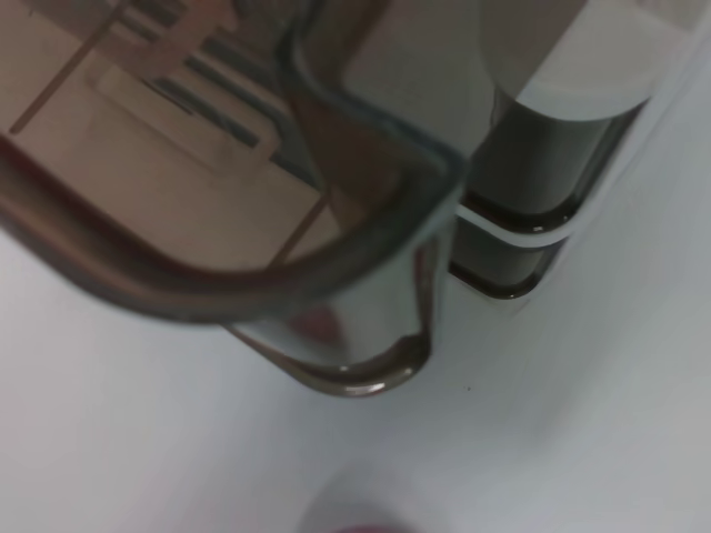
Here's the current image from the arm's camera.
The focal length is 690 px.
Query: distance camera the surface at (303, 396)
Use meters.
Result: It's roughly 0.324 meters from the lens.
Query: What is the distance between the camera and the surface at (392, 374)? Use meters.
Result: The surface at (392, 374) sits about 0.322 meters away.
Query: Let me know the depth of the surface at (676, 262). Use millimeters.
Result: Somewhere near 319 millimeters.
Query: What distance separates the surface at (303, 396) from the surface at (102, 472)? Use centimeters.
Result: approx 10.1 centimeters
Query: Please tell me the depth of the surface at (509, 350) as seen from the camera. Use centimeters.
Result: 32.0 centimeters, roughly.
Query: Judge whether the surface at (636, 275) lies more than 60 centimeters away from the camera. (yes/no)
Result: No.
